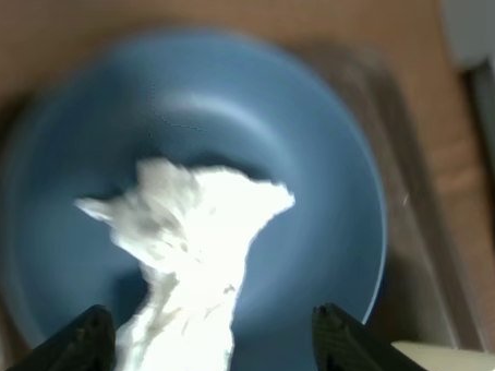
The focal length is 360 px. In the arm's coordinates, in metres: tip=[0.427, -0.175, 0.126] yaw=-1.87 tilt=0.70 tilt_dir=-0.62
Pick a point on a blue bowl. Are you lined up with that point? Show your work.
Blue bowl: at (198, 97)
Spot straight below the gripper: (159, 295)
Offset right in the image: about 0.019 m
Offset up in the image: about 0.117 m
Image right, in the arm's axes = (cos(yaw), sin(yaw)) = (cos(-1.87), sin(-1.87)) = (-0.295, -0.956)
Image up, in the arm's axes = (-sin(yaw), cos(yaw)) = (0.956, -0.295)
Move = offset right * image right + offset up * image up = 0.019 * (-0.295, -0.956) + 0.117 * (0.956, -0.295) = (0.106, -0.053) m
New position = tip + move = (0.427, -0.175) + (0.106, -0.053) = (0.533, -0.228) m
Length of the move = sqrt(0.106^2 + (-0.053)^2) = 0.119 m
Lined up (within 0.02 m)? 0.119 >= 0.02, so no
